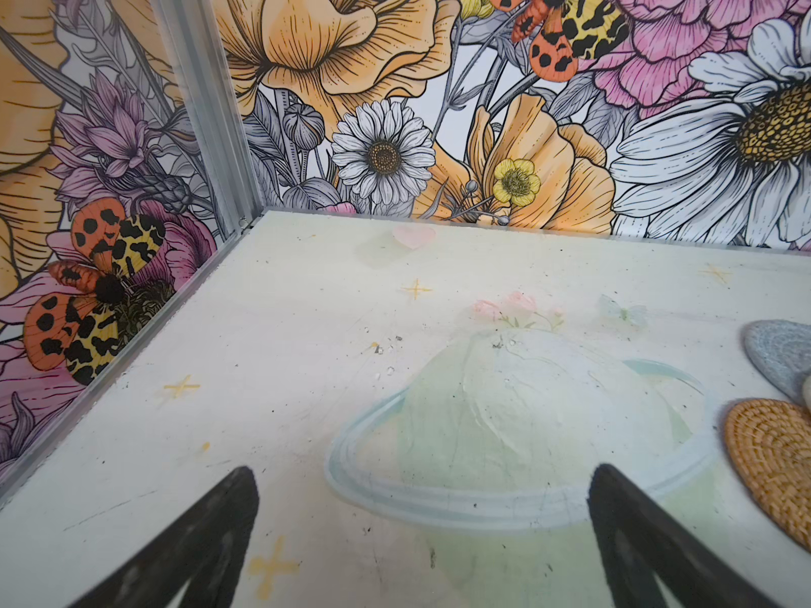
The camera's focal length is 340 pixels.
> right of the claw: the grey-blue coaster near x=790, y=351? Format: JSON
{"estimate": true}
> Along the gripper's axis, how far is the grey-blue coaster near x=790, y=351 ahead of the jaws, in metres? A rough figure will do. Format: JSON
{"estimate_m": 0.17}
